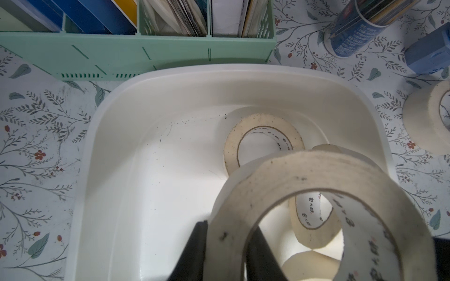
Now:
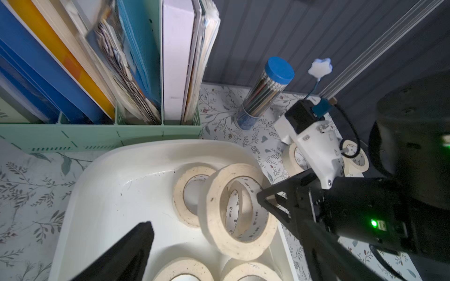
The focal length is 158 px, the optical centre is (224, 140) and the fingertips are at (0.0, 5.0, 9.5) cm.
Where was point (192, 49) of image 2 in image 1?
out of view
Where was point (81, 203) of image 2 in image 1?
[102, 152]
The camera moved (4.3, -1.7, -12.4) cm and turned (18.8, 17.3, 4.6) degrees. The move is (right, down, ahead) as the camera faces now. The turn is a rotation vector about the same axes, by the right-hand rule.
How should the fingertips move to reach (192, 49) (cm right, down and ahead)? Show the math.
Same point in image 1: out of view, so can't triangulate
Estimated depth ≈ 25.0 cm
Right of the camera ≈ -5.1 cm
Down from the camera ≈ -13.4 cm
Offset = (right, down, depth) - fingertips = (-5.1, -13.4, 25.0) - (0.0, 5.0, 9.5) = (-5.1, -18.4, 15.5) cm
Between the fingers? no
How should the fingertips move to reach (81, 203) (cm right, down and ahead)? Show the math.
Same point in image 1: (102, 152)
Lens distortion: small
Corrected for the turn = (102, 152) rotated by (-18.8, -17.3, -4.6) degrees = (-22, 244)
Shift in x = -22 - 81 = -103 px
Pixels from centre = -22 - 224 = -246 px
Depth = (focal length * move right - pixels from centre * move ahead) / shift = (158 * 4.3 - (-246) * (-12.4)) / (-103) = (679.4 - 3050.4) / (-103) = -2371 / (-103) = 23.0 cm
Right of the camera ≈ -20.9 cm
Down from the camera ≈ 8.7 cm
Offset = (right, down, depth) - fingertips = (-20.9, 8.7, 23.0) - (0.0, 5.0, 9.5) = (-20.9, 3.7, 13.5) cm
Between the fingers? no
